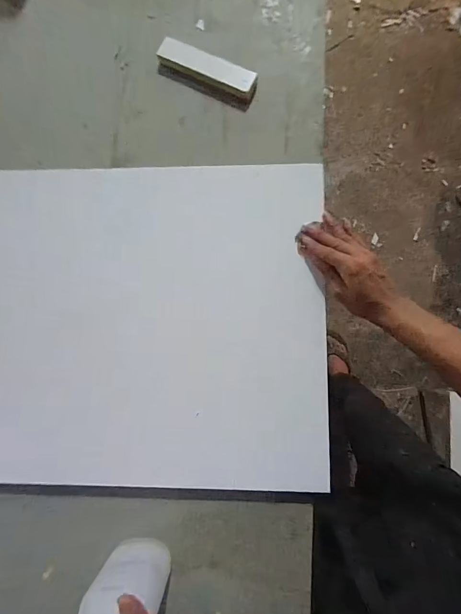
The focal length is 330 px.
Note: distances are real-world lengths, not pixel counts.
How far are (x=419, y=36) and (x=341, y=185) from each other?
737 millimetres

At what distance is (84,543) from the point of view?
537mm

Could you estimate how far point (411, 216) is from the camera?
1.367 metres

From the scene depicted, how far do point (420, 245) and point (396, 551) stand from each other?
123.8 cm

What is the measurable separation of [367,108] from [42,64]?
1.386 meters

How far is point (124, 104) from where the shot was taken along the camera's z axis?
0.541 metres

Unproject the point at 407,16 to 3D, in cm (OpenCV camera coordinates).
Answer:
(78.3, -129.1, 145.0)

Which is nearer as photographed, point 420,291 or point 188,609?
point 188,609

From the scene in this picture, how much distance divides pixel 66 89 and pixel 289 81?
1.175ft

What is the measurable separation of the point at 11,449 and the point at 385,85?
183.2 centimetres

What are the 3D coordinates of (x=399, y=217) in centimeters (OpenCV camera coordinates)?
(71.4, -37.7, 137.9)

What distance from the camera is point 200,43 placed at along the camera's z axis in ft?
1.804

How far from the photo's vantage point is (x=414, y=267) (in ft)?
4.410

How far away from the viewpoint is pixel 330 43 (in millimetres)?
1497

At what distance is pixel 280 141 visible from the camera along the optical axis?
516 millimetres

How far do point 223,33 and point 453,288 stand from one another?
124.7 cm

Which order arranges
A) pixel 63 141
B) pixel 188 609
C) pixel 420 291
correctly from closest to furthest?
pixel 188 609, pixel 63 141, pixel 420 291

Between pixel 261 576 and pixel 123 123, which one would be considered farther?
pixel 123 123

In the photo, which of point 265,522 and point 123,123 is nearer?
point 265,522

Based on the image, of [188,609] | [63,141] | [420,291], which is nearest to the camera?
[188,609]

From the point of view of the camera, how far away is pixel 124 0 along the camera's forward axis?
21.75 inches

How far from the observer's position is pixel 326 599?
47.0 centimetres

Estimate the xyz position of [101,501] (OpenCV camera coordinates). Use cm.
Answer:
(-22.1, 33.3, 55.9)
